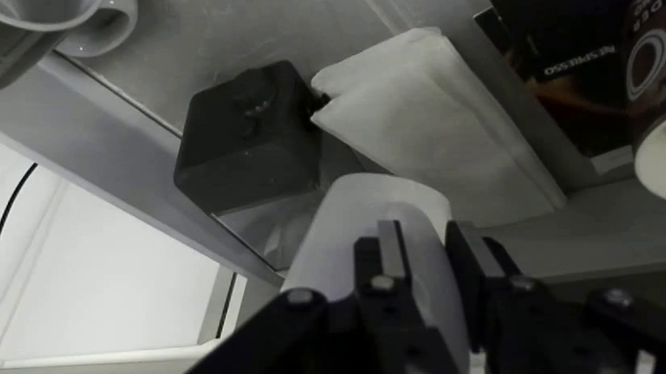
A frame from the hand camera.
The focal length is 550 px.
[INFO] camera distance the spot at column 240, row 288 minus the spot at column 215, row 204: 16.8 cm
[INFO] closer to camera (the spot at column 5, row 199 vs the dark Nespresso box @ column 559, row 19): the dark Nespresso box @ column 559, row 19
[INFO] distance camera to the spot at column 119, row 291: 66.1 cm
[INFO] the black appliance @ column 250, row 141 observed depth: 33.0 cm
